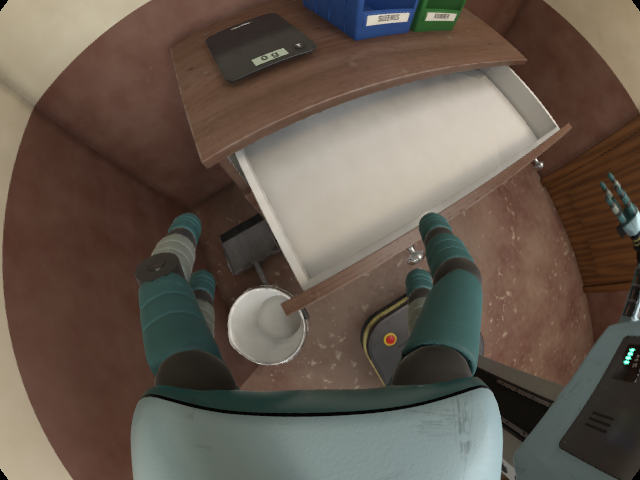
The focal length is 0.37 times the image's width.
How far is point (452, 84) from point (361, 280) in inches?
33.45

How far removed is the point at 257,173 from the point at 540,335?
5.717ft

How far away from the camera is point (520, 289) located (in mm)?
1003

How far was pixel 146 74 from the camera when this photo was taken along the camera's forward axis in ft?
1.325

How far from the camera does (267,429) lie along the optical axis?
0.025 meters

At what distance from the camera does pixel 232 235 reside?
1.090 meters

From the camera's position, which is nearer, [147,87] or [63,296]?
[63,296]

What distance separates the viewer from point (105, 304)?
36.0cm

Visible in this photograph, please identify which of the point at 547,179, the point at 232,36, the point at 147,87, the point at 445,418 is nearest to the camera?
the point at 445,418

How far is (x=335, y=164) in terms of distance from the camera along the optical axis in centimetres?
44.6

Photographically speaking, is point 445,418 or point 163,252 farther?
point 163,252

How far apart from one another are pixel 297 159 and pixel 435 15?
1.520 ft

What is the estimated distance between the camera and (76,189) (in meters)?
0.368

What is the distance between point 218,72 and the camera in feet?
1.087

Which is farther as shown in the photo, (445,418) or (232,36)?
(232,36)

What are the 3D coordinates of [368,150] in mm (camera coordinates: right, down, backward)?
(98, -181, -451)

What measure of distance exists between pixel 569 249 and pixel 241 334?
2.138 m

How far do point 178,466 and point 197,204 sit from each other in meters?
1.299

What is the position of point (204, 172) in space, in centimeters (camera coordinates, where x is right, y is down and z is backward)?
(-51.9, -30.3, -95.1)

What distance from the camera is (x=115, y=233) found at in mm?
493

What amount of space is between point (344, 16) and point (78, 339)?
2.550ft

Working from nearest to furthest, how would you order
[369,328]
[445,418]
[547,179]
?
[445,418] → [369,328] → [547,179]

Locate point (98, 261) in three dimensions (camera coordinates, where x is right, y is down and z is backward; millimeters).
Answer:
(-529, 51, -389)
